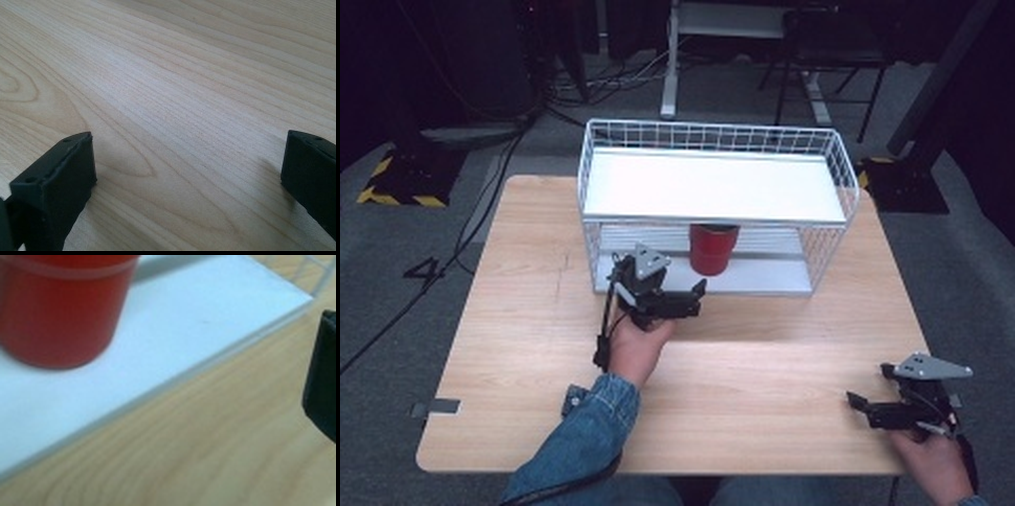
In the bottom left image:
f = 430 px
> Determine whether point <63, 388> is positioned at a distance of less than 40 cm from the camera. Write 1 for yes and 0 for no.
1
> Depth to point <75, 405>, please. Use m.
0.216
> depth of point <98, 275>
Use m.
0.177
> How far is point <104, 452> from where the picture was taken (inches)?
8.6
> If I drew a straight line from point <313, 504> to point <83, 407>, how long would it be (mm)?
125
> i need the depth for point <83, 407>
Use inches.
8.6
